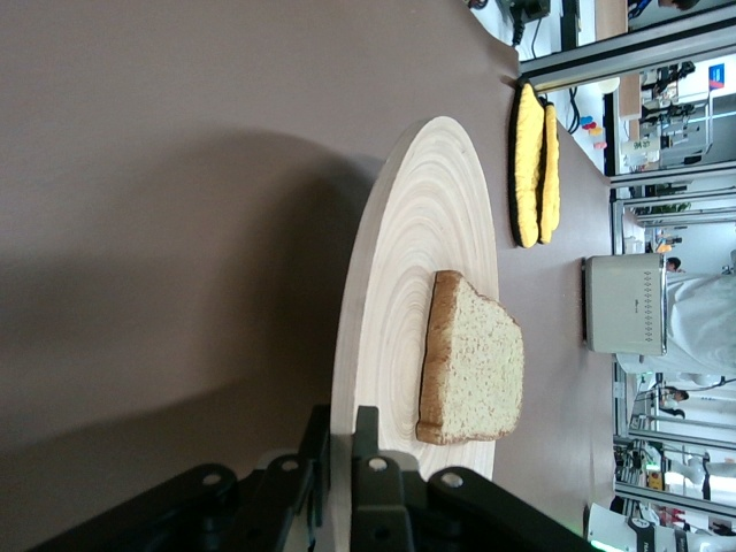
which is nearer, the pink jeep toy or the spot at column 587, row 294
not in view
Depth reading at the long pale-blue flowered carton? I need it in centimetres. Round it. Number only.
long pale-blue flowered carton not visible
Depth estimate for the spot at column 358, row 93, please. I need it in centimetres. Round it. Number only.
32
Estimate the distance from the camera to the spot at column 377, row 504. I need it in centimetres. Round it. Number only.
10
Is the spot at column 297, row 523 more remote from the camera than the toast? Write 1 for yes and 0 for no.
0
